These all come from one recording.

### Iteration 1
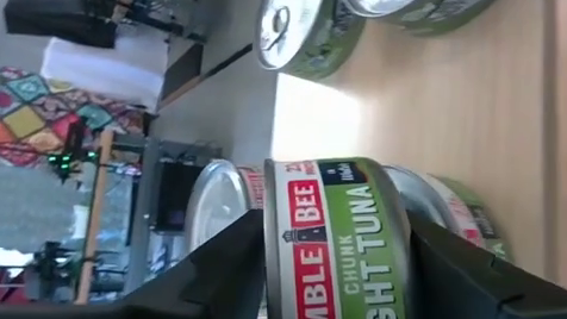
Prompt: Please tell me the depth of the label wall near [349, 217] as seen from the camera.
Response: 3.2 inches.

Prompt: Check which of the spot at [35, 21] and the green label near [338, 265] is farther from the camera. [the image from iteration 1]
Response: The spot at [35, 21].


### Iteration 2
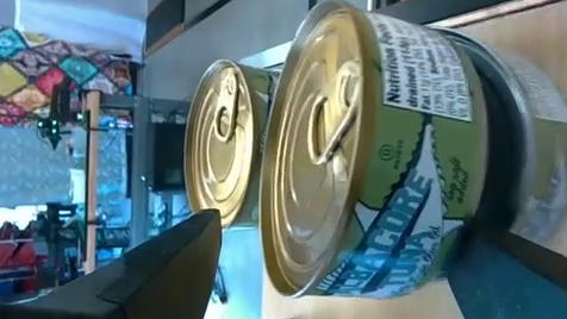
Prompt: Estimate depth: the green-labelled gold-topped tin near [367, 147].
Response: 3.4 inches.

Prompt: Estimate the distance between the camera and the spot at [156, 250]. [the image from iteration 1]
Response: 120.2 inches.

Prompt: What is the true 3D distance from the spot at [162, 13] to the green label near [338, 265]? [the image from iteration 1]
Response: 156.3 inches.

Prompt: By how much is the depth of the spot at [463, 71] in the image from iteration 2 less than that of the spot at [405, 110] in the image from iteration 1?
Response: 3.7 inches.

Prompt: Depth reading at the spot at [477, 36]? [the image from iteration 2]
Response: 5.6 inches.

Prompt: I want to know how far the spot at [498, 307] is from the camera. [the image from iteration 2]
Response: 3.0 inches.

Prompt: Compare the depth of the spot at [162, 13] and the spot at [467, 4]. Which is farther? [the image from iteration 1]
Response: The spot at [162, 13].

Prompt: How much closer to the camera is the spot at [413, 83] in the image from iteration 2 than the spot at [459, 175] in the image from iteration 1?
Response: 2.7 inches.

